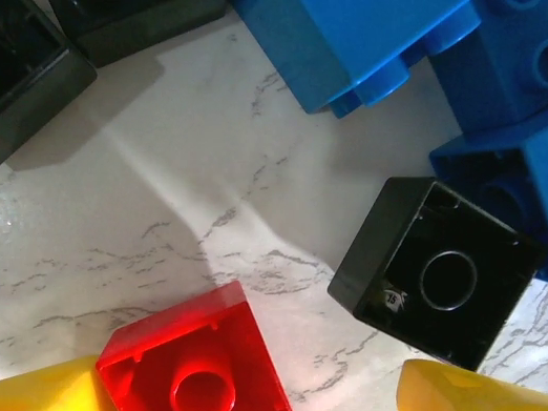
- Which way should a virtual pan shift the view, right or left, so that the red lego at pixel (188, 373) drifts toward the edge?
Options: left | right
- right
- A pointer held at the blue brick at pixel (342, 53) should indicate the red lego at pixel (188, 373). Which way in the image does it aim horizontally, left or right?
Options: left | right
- left
